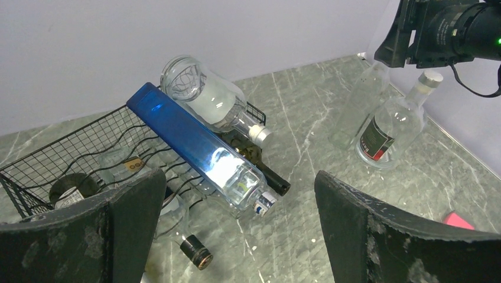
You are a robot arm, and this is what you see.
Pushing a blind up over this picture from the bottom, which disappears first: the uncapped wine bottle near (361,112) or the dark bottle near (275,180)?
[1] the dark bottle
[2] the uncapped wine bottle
1
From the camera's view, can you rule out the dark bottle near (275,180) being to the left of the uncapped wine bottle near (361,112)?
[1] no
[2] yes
1
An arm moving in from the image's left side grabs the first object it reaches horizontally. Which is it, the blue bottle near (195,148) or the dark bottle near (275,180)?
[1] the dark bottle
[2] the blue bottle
2
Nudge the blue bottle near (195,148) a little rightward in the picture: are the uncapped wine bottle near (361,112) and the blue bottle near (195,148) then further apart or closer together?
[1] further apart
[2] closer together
2
